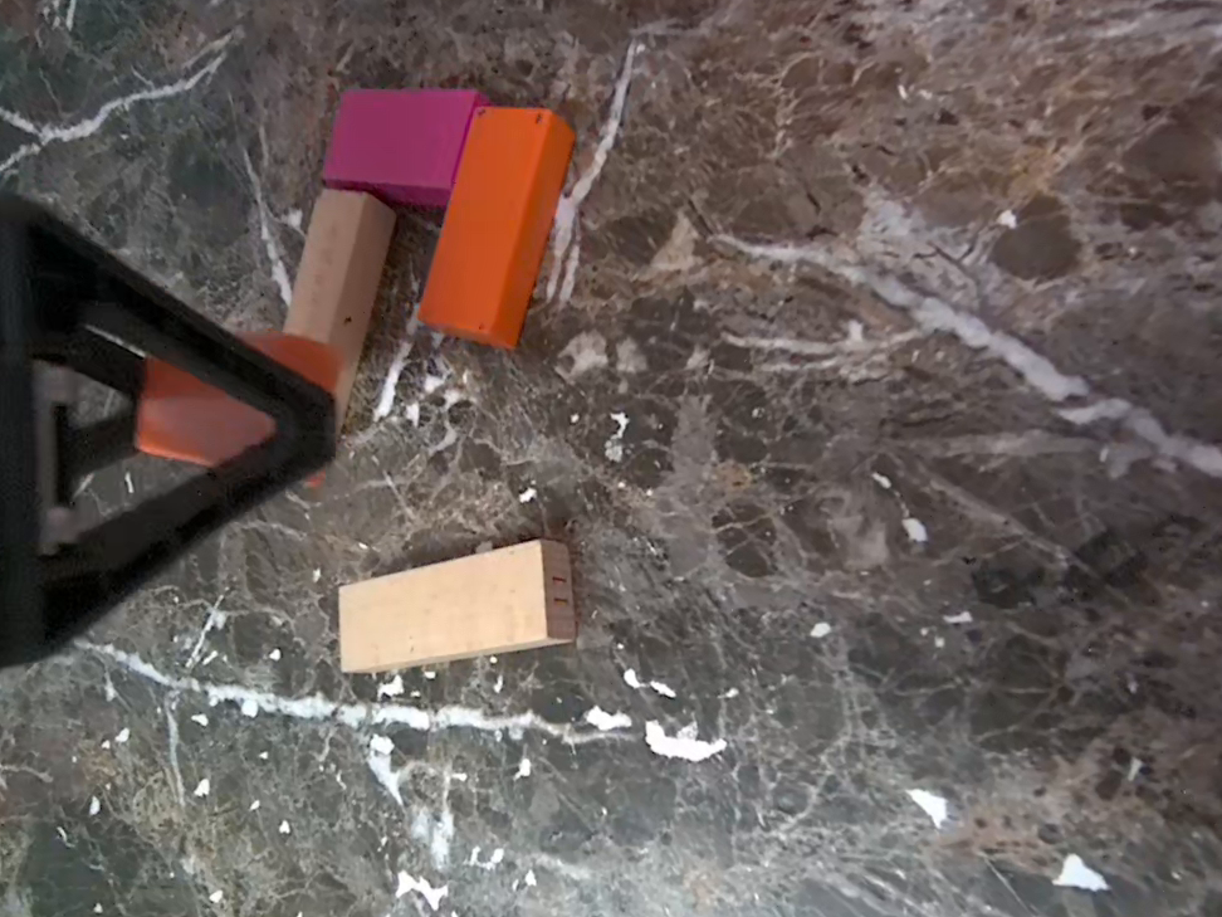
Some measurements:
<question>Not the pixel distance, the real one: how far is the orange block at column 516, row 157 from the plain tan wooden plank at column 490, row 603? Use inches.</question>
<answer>4.6 in</answer>
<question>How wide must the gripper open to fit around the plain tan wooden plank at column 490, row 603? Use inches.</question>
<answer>1.0 in</answer>
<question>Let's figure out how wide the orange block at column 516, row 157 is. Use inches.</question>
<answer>1.2 in</answer>
